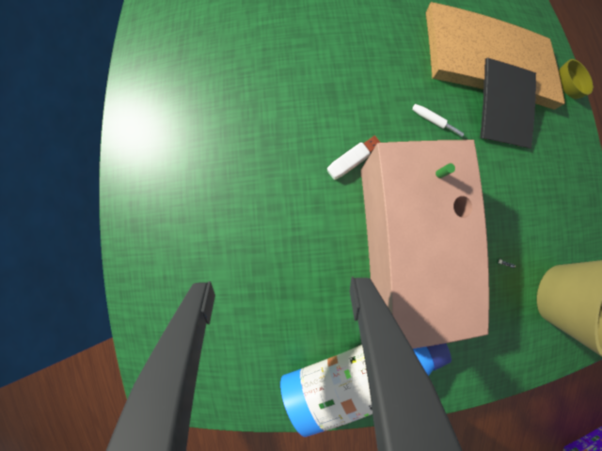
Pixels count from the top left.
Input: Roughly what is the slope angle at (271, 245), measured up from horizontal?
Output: About 0 degrees
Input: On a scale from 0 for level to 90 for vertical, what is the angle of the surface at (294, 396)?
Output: About 43 degrees
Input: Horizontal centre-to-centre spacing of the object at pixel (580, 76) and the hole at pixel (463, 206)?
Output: About 240mm
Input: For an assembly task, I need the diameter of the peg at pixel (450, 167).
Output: About 5mm
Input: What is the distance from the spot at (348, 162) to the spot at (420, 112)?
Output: About 75mm
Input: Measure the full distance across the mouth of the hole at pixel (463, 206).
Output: About 12mm
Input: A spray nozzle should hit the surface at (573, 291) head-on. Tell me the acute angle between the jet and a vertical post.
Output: About 82 degrees
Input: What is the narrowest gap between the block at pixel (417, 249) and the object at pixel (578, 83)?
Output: About 189mm
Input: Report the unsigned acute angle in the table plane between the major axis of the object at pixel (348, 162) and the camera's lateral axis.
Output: About 36 degrees
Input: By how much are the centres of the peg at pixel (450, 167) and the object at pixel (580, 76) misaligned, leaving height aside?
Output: About 241mm
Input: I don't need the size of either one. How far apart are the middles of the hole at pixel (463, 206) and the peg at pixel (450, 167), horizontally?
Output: About 22mm
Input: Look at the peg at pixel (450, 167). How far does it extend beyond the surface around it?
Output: About 16mm
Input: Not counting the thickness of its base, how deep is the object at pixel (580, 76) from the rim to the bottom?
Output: About 17mm
